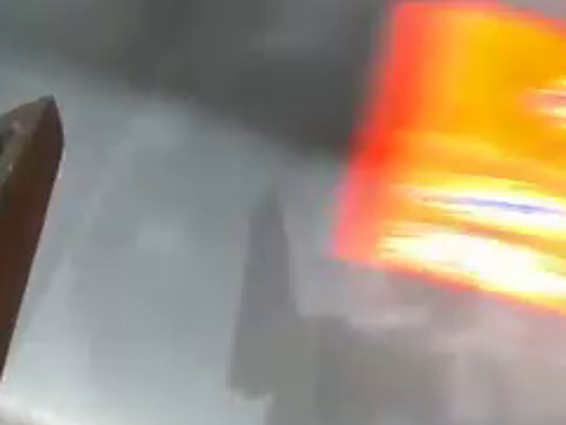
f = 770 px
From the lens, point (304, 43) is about 32.0 centimeters away.
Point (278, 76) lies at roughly 31.4 centimeters from the camera.
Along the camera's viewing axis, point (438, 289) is 27.9 centimeters out.
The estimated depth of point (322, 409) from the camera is 26.3 centimeters.
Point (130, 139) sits 30.2 centimeters from the camera.
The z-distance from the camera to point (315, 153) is 30.0 centimeters.
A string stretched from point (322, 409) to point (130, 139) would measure 12.6 centimeters.
